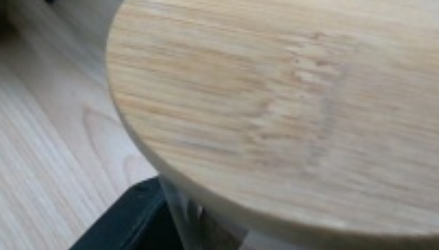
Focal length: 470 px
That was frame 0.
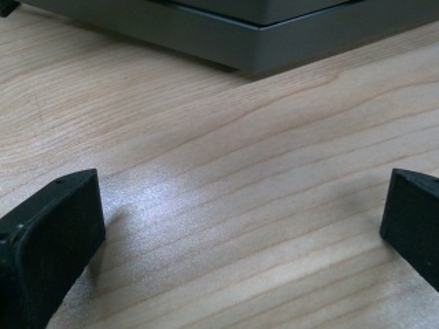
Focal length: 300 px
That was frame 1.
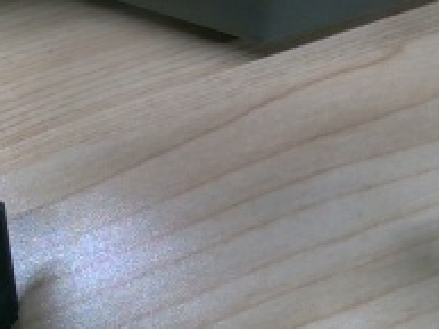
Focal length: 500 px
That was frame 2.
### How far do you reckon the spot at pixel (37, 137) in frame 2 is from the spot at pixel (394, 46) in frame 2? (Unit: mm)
96

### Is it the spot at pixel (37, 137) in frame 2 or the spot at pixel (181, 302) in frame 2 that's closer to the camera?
spot at pixel (181, 302) in frame 2

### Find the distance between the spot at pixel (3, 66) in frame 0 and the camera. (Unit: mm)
192

